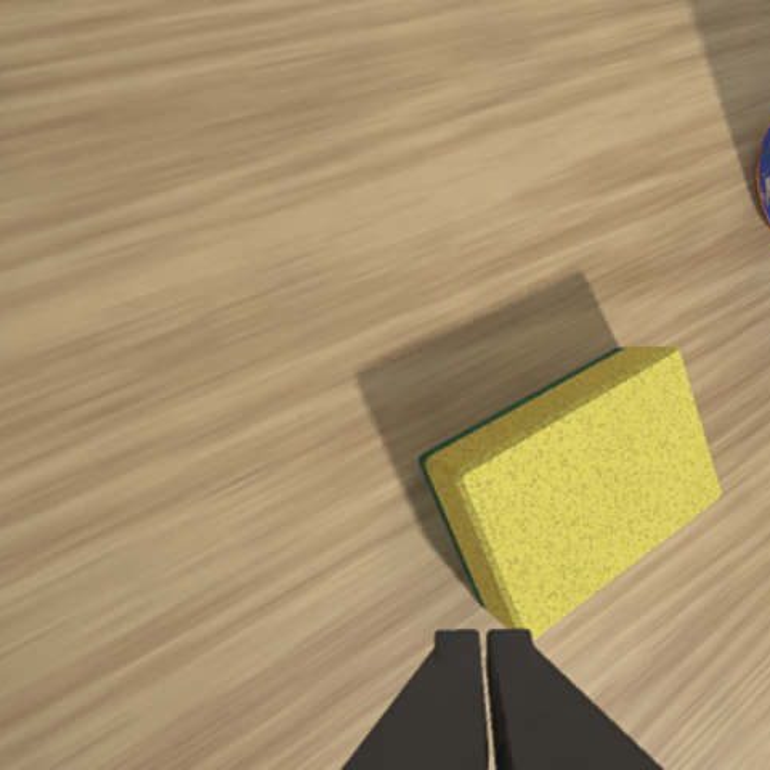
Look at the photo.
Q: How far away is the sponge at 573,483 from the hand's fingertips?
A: About 4.5 in from the sponge at 573,483.
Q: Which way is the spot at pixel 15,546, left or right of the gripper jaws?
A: For the spot at pixel 15,546, it's left.
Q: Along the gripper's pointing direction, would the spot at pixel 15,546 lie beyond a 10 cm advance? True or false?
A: false
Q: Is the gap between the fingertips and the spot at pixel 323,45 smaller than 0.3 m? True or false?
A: true
